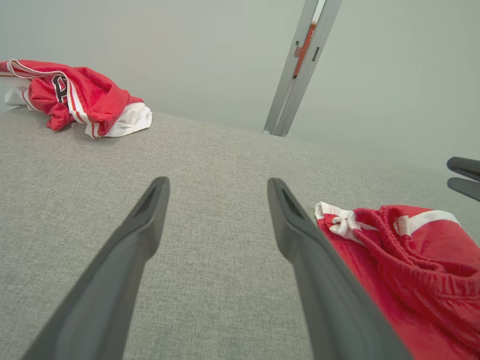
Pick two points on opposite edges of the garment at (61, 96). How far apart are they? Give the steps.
Real span: about 22.5 cm
Edges: (6, 85), (151, 115)
Span in pixels = sqrt((151 - 6)^2 + (115 - 85)^2) = 148 px
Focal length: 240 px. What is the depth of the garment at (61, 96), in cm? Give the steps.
Depth = focal length * real span / span in pixels = 240 * 22.5 / 148 = 36.5 cm
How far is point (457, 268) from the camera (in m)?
0.177
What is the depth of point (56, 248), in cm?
19.8
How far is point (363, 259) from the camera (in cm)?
21.9
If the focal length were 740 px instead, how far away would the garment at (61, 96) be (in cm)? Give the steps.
Depth = focal length * real span / span in pixels = 740 * 22.5 / 148 = 112.5 cm
